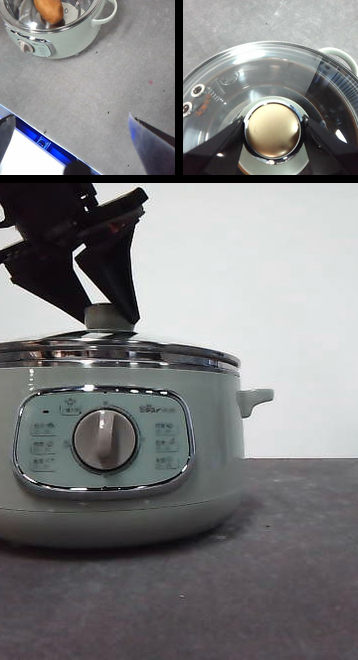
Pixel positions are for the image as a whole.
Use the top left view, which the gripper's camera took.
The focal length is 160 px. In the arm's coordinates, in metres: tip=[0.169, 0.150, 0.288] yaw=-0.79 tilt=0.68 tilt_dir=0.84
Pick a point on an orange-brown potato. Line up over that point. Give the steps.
Orange-brown potato: at (49, 10)
Where the gripper would land: (79, 132)
Error right in the picture ≈ -0.066 m
Error up in the picture ≈ 0.261 m
Picture right, in the arm's axes = (cos(yaw), sin(yaw)) = (cos(-0.79), sin(-0.79)) = (0.704, -0.710)
Picture up, in the arm's axes = (-sin(yaw), cos(yaw)) = (0.710, 0.704)
Move = error right · picture right + error up · picture up = -0.066 · (0.704, -0.710) + 0.261 · (0.710, 0.704) = (0.139, 0.231) m
Goal = tip + move = (0.169, 0.150) + (0.139, 0.231) = (0.308, 0.381) m
Distance to move = √(0.139² + 0.231²) = 0.270 m
Lined up already (within 0.02 m)? 0.270 ≥ 0.02, so no
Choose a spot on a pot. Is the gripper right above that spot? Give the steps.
Pot: at (72, 40)
Where the gripper would land: (79, 132)
Error right in the picture ≈ -0.014 m
Error up in the picture ≈ 0.192 m
Picture right, in the arm's axes = (cos(yaw), sin(yaw)) = (cos(-0.79), sin(-0.79)) = (0.704, -0.710)
Picture up, in the arm's axes = (-sin(yaw), cos(yaw)) = (0.710, 0.704)
Move = error right · picture right + error up · picture up = -0.014 · (0.704, -0.710) + 0.192 · (0.710, 0.704) = (0.126, 0.145) m
Goal = tip + move = (0.169, 0.150) + (0.126, 0.145) = (0.295, 0.295) m
Distance to move = √(0.126² + 0.145²) = 0.192 m
Lined up (within 0.02 m)? 0.192 ≥ 0.02, so no
